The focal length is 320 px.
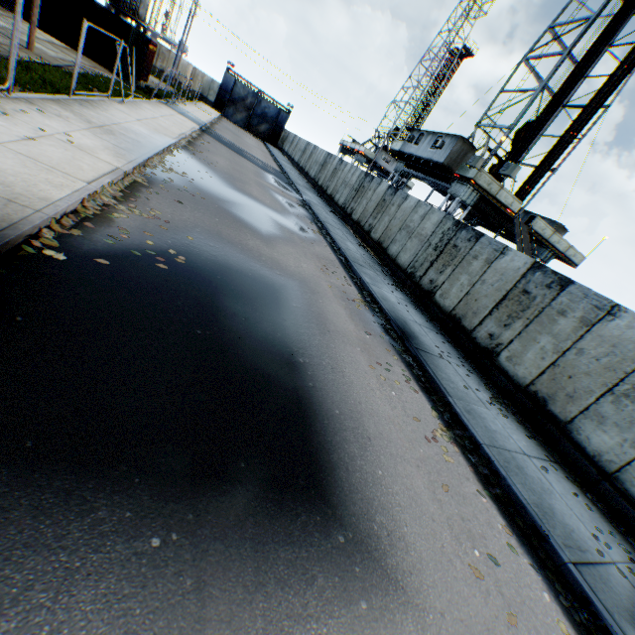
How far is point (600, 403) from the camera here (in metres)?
6.96

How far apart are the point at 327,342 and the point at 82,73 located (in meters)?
18.5

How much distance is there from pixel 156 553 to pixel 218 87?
61247mm

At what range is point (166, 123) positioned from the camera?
1600 centimetres

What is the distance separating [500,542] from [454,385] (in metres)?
3.69

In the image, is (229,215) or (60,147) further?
(229,215)

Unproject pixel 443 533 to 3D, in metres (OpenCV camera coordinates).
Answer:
(1.53, 2.63, 3.87)

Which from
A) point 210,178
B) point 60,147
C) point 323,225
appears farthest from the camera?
point 323,225

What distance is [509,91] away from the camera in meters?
23.0

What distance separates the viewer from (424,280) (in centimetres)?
1309

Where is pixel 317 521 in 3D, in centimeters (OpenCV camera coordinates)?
(0, 201, 312)

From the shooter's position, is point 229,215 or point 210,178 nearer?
point 229,215

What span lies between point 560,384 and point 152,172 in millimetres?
12279

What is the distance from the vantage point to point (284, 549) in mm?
2748

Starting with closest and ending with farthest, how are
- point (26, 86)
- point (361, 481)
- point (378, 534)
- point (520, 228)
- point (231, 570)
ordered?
point (231, 570), point (378, 534), point (361, 481), point (26, 86), point (520, 228)

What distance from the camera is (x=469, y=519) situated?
14.2ft

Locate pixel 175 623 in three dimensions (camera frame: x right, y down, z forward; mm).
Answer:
(-912, 1960, 2033)

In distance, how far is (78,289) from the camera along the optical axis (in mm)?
3945

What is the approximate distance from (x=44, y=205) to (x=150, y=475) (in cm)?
439

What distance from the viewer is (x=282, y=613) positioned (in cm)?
237

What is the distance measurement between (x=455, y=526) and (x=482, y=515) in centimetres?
76

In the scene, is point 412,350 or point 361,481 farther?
point 412,350

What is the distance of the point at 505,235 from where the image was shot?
27359 mm
